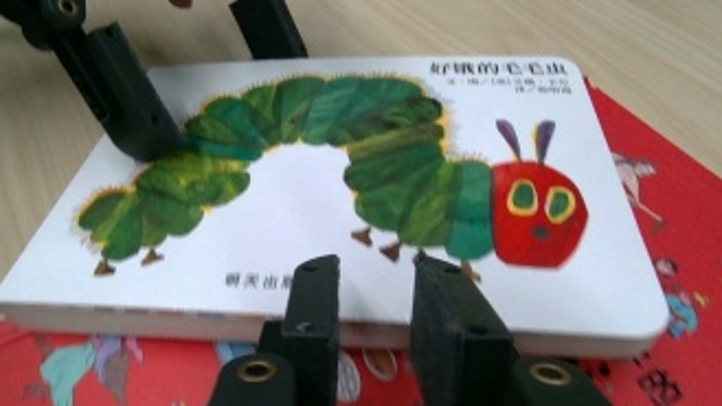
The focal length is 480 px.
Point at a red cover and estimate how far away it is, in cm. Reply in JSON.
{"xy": [703, 393], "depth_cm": 12.2}
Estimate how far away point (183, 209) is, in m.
0.151
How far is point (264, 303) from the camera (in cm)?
12.5
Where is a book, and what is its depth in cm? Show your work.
Pixel: (369, 161)
Opposite edges: (72, 185), (628, 209)
Size in pixels = √((628 - 72)² + (209 - 185)²) = 557 px
Physical size ≈ 17.7 cm
Distance = focal length · physical size / size in pixels = 480 · 17.7 / 557 = 15.3 cm
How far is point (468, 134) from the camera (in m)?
0.160
